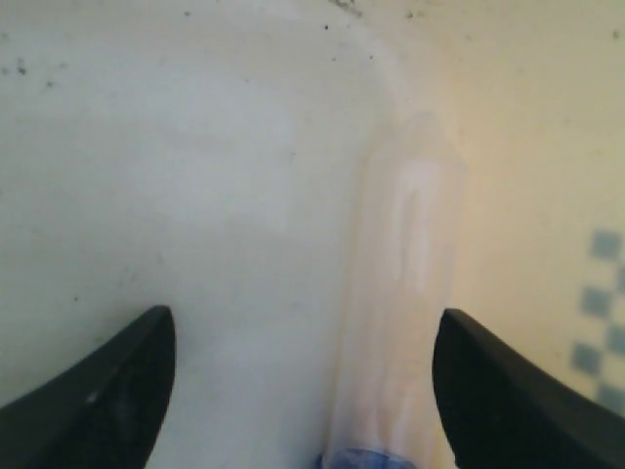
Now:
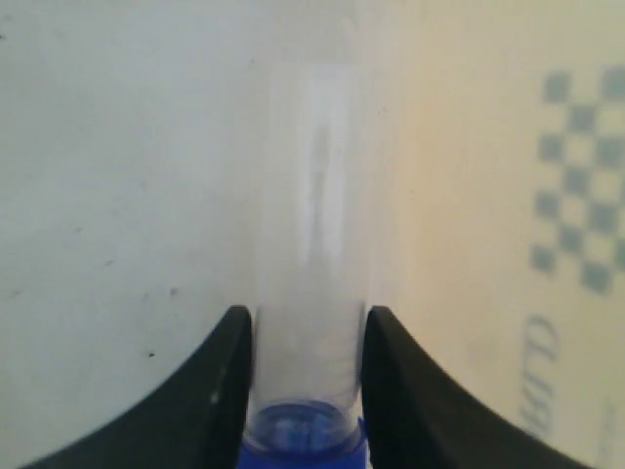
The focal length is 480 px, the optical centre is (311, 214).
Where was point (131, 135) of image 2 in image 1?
[196, 274]
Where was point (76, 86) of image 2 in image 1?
[148, 227]
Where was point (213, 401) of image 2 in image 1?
on the gripper
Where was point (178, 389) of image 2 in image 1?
on the gripper
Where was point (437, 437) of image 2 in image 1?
on the gripper
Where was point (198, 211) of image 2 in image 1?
[253, 349]
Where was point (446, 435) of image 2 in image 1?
on the gripper
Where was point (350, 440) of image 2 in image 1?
on the gripper
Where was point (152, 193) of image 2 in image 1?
[210, 332]
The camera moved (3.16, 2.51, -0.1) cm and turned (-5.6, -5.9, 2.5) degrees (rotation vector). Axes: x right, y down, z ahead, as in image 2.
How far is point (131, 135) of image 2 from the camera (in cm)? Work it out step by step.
In image 1: (196, 274)
Lens distortion: small
Without the rotation = (196, 274) rotated by (5.6, 5.9, -2.5) degrees = (250, 230)
Disparity in x = 250 - 131 = 119 px
Pixels from centre = 250 - 311 = -61 px
Depth = (focal length × move right - pixels from centre × move ahead) / disparity = (480 × 3.16 - (-61) × (-0.1)) / 119 = (1516.8 - 6.1) / 119 = 1510.7 / 119 = 12.7 cm
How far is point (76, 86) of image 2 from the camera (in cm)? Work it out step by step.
In image 1: (148, 227)
Lens distortion: small
Without the rotation = (148, 227) rotated by (5.6, 5.9, -2.5) degrees = (201, 186)
Disparity in x = 201 - 76 = 125 px
Pixels from centre = 201 - 311 = -110 px
Depth = (focal length × move right - pixels from centre × move ahead) / disparity = (480 × 3.16 - (-110) × (-0.1)) / 125 = (1516.8 - 11) / 125 = 1505.8 / 125 = 12.0 cm
